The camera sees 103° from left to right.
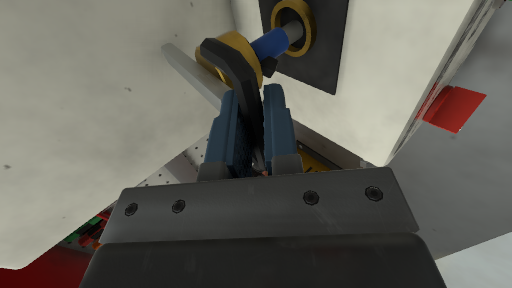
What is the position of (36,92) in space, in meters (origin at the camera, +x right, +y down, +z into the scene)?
(-0.185, -0.044, 0.172)

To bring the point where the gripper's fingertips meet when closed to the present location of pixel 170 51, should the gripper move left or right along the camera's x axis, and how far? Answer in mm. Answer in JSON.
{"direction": "left", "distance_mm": 80}

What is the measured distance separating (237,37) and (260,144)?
83mm

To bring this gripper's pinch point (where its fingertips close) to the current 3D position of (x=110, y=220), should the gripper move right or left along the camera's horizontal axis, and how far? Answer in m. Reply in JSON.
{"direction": "left", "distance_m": 0.051}

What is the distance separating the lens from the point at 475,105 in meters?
0.191

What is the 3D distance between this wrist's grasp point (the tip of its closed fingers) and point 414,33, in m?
0.113

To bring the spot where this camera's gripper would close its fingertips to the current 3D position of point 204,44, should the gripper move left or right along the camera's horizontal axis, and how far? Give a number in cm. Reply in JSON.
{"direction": "left", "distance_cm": 2.7}

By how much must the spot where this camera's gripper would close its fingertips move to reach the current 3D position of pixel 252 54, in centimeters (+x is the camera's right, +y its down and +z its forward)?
(-0.4, -4.3, 1.7)

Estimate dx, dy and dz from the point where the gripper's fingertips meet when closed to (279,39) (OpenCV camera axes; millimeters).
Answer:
(19, -68, 45)

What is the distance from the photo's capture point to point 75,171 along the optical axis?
0.223 m

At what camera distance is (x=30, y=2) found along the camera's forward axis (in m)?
0.147

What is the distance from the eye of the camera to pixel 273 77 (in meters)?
0.278

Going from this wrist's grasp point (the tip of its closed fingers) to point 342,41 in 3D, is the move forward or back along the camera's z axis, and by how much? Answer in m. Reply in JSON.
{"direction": "forward", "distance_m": 0.040}

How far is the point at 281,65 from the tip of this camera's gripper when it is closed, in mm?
139

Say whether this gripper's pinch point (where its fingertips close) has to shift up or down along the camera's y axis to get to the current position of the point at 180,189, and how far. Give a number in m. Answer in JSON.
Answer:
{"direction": "down", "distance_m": 0.037}

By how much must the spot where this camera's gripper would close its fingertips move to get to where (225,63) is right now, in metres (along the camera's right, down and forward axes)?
(-0.014, -0.014, -0.041)

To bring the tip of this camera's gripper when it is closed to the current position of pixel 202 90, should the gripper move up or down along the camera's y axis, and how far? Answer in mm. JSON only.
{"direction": "up", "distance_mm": 19}

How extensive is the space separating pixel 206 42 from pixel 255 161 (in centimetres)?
8.5

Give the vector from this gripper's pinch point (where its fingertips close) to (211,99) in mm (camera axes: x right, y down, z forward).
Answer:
(-33, -11, 16)

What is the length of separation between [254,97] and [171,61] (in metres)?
0.136
